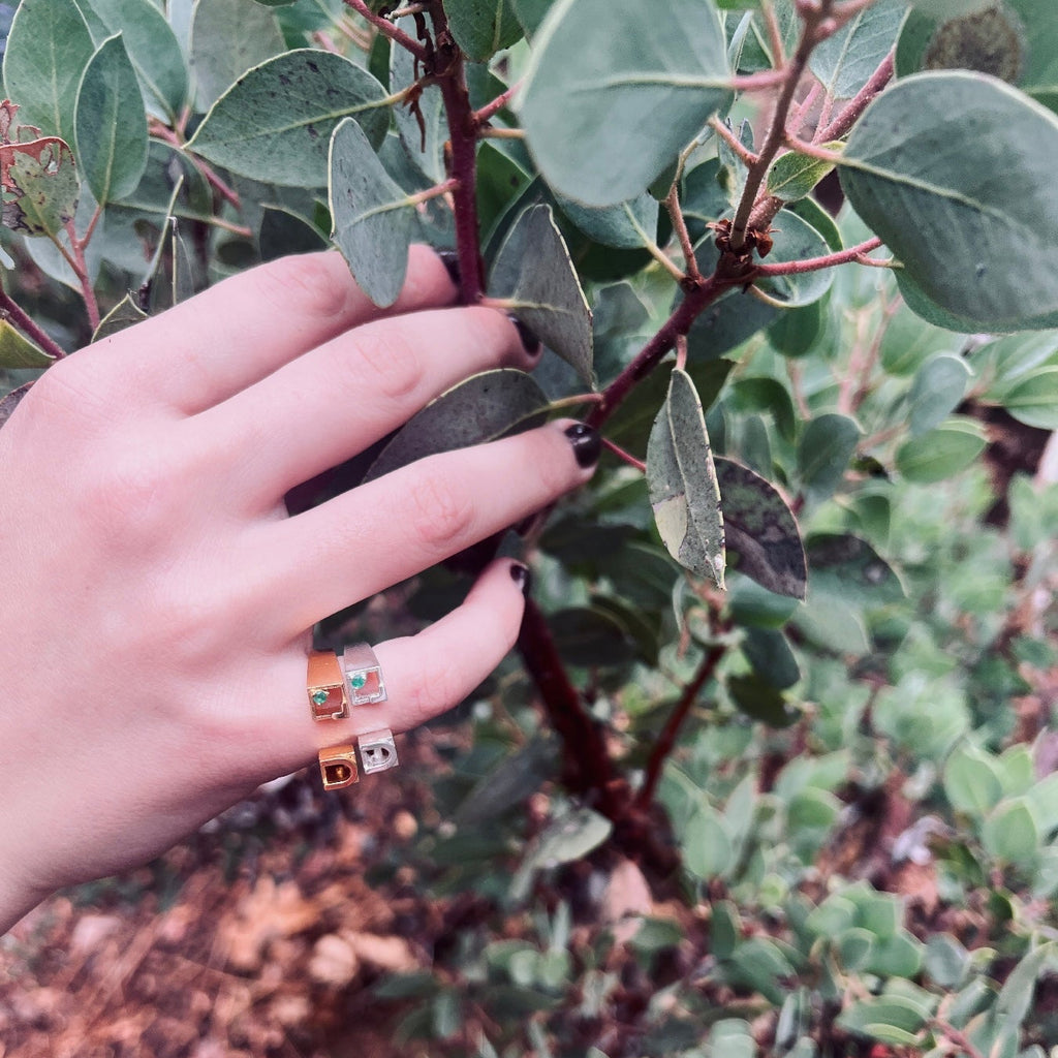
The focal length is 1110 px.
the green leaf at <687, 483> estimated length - 41 mm
